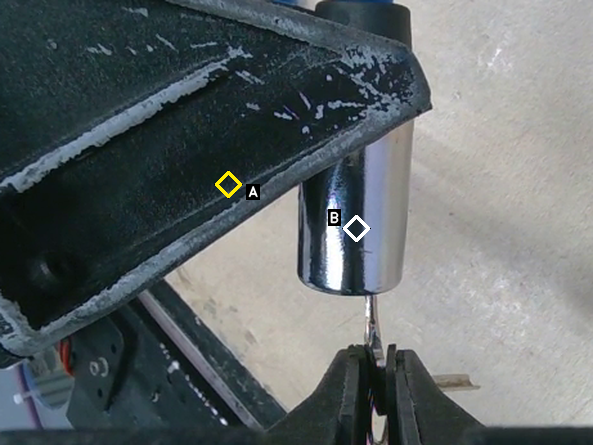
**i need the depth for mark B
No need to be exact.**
Approx. 114 millimetres

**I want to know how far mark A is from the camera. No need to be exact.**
Approx. 104 millimetres

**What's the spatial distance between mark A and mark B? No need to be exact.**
Approx. 28 millimetres

